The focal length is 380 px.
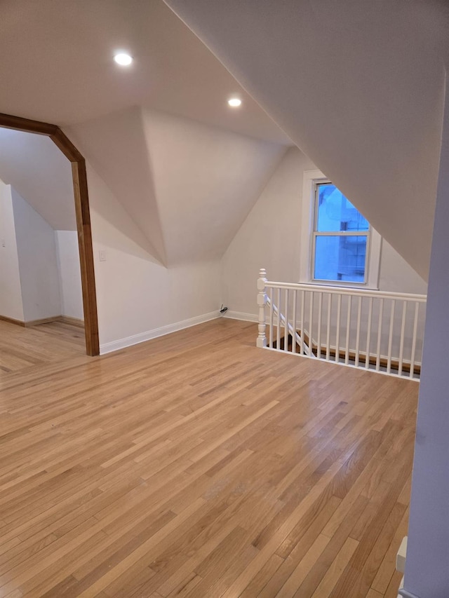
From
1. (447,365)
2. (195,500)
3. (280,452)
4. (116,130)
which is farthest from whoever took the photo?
(116,130)

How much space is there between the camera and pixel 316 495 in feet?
6.42

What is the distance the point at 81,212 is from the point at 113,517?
115 inches

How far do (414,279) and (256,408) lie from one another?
2.50m

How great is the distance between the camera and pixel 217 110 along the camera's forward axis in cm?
319

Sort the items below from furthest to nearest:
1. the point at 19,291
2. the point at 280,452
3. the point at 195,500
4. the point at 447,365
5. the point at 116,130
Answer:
the point at 19,291
the point at 116,130
the point at 280,452
the point at 195,500
the point at 447,365

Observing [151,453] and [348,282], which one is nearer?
[151,453]

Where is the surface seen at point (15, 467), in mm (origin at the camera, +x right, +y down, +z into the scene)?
(-1209, 972, 2199)

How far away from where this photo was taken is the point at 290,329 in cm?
497

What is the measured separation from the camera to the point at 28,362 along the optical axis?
396 centimetres

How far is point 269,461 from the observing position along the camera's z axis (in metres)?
2.24

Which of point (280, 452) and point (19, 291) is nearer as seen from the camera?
point (280, 452)

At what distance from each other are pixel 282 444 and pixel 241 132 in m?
3.07

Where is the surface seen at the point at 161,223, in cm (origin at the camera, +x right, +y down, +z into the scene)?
(-69, -82, 417)

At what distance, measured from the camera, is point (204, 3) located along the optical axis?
47.6 inches

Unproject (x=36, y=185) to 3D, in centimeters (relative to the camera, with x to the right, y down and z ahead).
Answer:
(-236, -142, 477)

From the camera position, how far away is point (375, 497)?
1.94 metres

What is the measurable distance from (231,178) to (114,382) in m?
2.64

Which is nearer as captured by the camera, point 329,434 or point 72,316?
point 329,434

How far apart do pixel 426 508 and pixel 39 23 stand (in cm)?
245

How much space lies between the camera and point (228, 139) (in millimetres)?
3973

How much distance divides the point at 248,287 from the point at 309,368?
212 cm

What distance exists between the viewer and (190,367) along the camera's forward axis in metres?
3.74
